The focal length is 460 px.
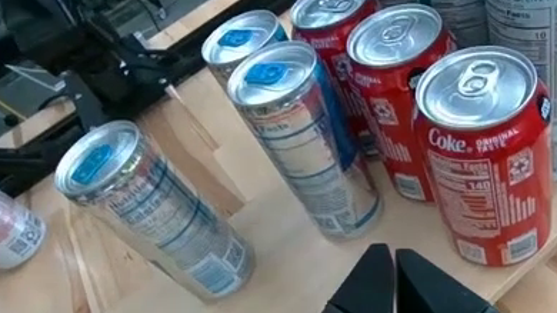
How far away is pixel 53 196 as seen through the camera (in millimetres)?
616

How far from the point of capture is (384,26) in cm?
26.1

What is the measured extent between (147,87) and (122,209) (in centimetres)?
41.9

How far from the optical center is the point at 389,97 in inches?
9.69

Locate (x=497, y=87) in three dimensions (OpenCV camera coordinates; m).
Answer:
(0.098, -0.031, 0.195)

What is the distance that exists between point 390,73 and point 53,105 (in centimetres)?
66.6

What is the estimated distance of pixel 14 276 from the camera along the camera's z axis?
0.540 m

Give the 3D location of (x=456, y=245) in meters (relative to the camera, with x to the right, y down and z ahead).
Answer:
(0.107, 0.053, 0.263)

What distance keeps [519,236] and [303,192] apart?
131 millimetres

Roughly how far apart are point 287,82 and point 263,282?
15.8cm

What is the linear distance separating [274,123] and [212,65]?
0.069 meters

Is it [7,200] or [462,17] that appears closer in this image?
[462,17]

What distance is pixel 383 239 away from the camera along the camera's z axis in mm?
314

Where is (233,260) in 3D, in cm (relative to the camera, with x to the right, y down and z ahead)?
(-3.0, 7.4, 33.2)

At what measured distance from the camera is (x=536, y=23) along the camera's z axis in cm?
20.1

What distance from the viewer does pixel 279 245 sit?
353 mm

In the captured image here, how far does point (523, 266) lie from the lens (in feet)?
0.833

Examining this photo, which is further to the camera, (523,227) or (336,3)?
(336,3)

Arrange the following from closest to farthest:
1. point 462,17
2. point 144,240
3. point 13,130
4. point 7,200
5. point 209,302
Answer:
point 462,17 → point 144,240 → point 209,302 → point 7,200 → point 13,130

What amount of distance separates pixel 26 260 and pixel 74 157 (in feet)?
1.089

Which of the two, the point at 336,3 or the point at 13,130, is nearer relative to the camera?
the point at 336,3

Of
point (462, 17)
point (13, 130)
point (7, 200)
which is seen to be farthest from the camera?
point (13, 130)

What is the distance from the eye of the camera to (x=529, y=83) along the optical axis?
19.0cm
